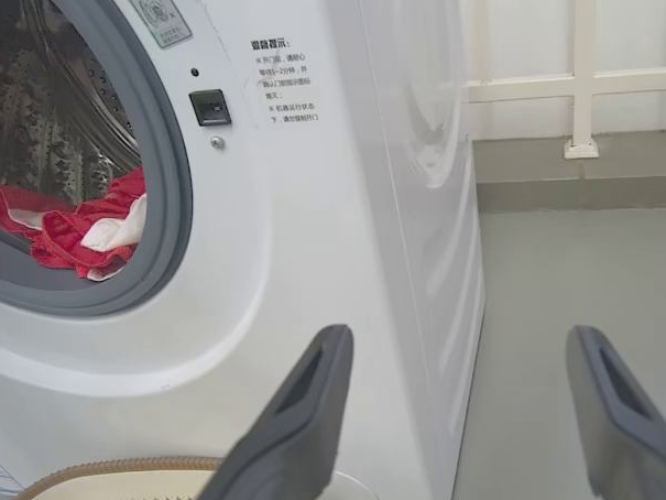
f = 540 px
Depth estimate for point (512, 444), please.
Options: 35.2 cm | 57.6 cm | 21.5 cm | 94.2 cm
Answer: 57.6 cm
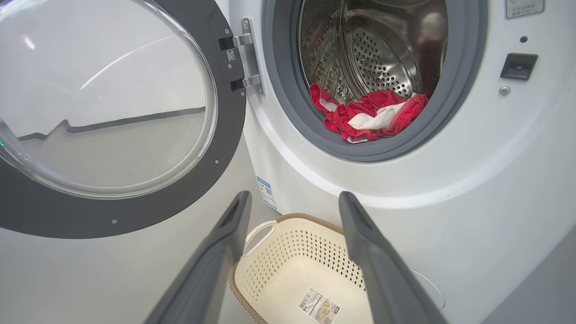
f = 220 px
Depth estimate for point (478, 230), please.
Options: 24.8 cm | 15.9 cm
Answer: 24.8 cm
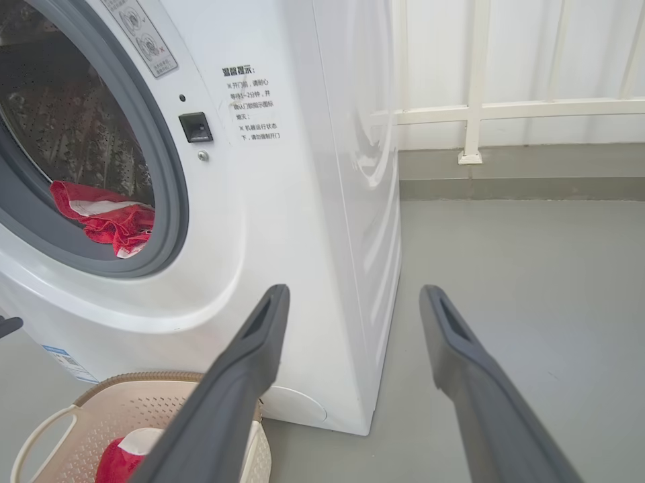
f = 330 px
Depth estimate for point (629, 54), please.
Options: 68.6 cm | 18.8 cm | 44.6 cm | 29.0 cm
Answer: 68.6 cm
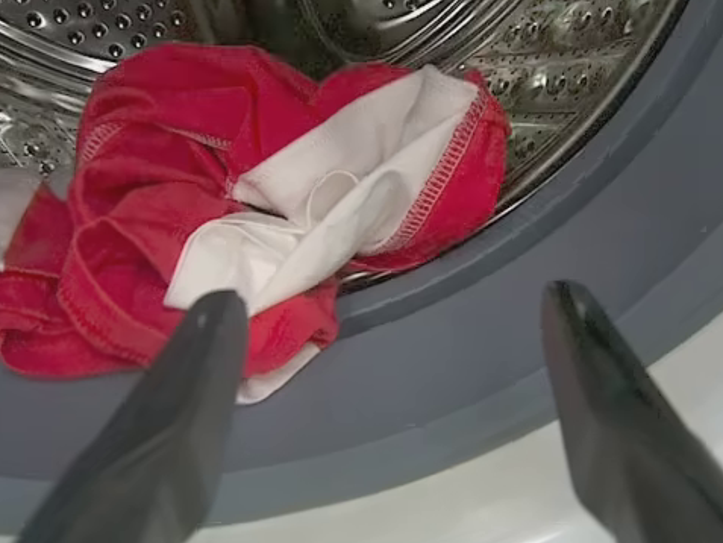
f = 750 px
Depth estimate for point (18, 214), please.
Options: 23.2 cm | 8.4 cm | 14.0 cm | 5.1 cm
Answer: 23.2 cm
